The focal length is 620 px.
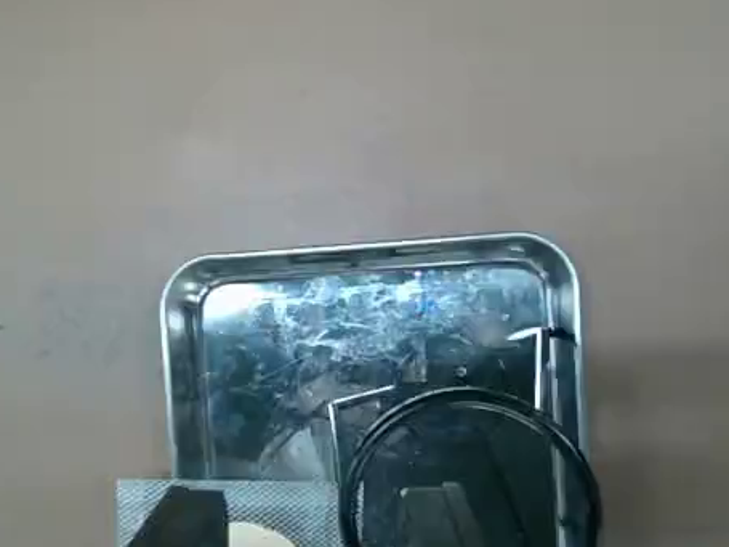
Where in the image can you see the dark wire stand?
(473,475)

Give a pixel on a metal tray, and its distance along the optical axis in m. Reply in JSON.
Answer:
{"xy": [369, 270], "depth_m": 0.317}

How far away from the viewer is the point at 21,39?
0.35 meters

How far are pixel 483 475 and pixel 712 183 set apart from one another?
18.0 cm

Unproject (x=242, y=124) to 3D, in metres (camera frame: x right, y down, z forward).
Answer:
(-0.064, -0.078, 0.331)

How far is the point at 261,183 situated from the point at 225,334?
0.08m

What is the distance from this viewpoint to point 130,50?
34.0 centimetres

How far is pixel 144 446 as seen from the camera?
1.081 feet

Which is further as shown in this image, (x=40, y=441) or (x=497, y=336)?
(x=40, y=441)

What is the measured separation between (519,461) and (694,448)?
8.4 centimetres

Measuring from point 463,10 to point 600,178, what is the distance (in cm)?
10.8

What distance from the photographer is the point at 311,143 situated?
32.6 cm

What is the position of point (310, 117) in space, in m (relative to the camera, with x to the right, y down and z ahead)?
(-0.028, -0.080, 0.327)

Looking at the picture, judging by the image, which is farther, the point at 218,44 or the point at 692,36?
the point at 218,44

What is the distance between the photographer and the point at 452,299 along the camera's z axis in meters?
0.31

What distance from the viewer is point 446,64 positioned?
320 millimetres

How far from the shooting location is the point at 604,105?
1.016 ft

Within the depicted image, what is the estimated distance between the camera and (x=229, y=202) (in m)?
0.33
